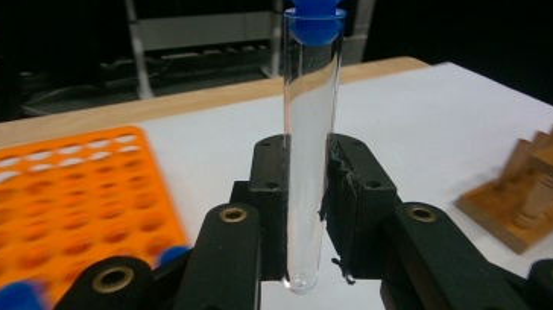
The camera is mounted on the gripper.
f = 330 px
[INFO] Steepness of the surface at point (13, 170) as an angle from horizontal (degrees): 3
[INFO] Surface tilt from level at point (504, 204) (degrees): 2
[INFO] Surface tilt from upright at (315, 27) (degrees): 2
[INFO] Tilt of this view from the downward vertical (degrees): 54
